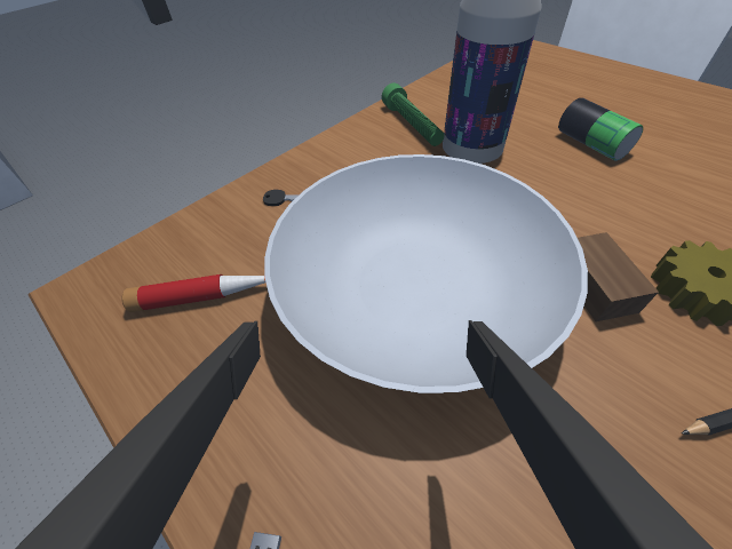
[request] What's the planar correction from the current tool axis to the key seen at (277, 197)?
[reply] 7.4 cm to the left, 3.9 cm up.
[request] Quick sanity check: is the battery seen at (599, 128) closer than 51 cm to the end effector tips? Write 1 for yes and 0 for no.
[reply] 1
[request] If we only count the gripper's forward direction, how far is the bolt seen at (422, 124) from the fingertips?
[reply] 25.6 cm.
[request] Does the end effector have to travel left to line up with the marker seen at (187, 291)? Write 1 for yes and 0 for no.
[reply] 1
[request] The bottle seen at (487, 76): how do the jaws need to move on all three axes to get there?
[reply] 9.6 cm to the right, 13.1 cm up, 18.7 cm forward.
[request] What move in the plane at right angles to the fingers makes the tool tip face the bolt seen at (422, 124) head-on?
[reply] 5.7 cm to the right, 10.4 cm up.
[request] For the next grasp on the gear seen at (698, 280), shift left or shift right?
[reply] Right.
